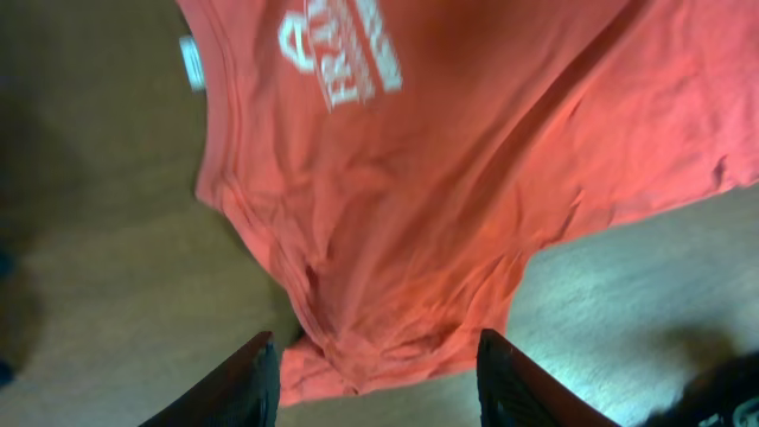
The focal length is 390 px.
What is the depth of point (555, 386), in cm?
6.6
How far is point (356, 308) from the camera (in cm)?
26.8
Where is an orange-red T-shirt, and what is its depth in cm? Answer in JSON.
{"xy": [444, 132], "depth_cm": 33.0}
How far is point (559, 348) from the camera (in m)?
0.343
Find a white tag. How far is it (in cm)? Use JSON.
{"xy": [191, 55], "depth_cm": 28.7}
